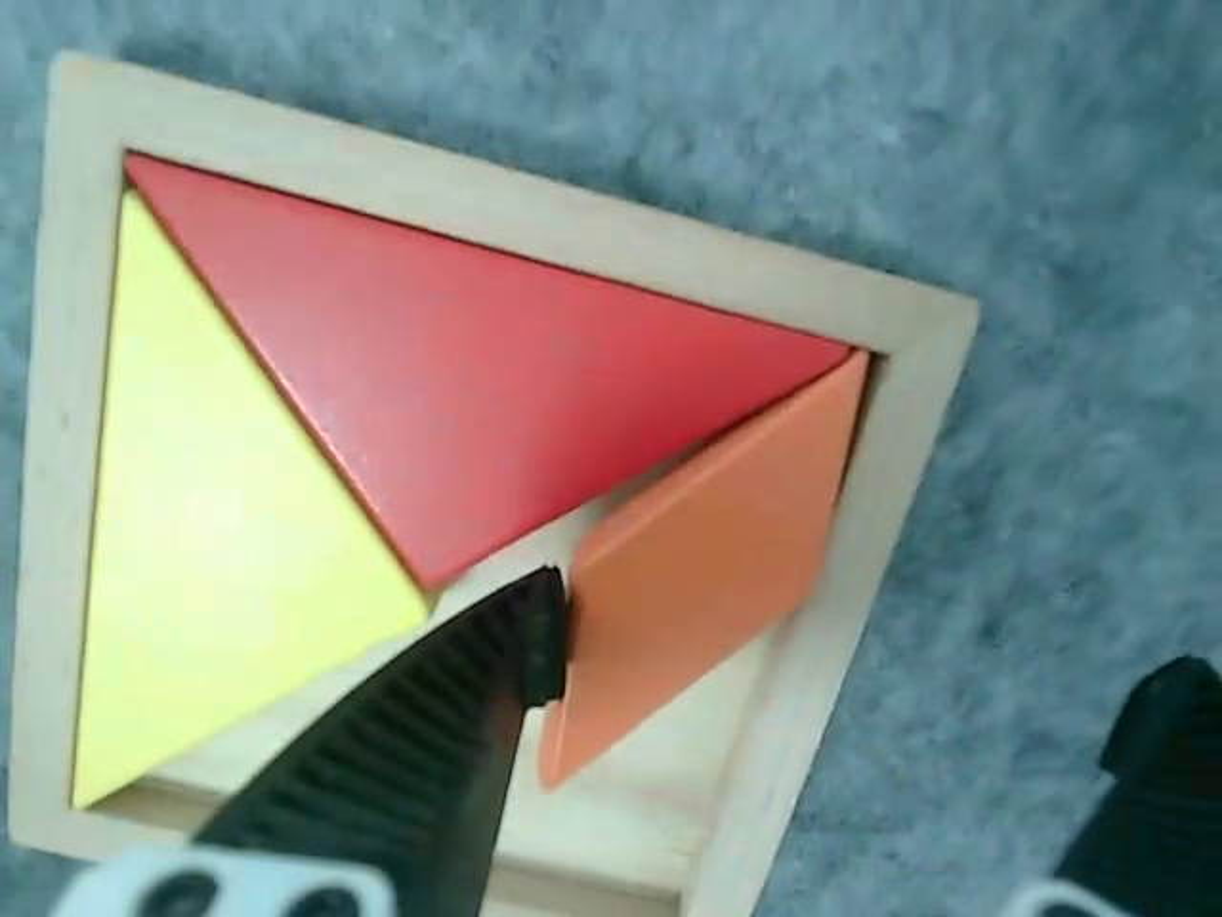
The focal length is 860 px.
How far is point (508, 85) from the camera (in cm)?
11.6
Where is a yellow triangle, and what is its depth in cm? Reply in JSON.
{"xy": [243, 577], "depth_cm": 12.9}
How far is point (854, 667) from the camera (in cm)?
14.2
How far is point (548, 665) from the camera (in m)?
0.111
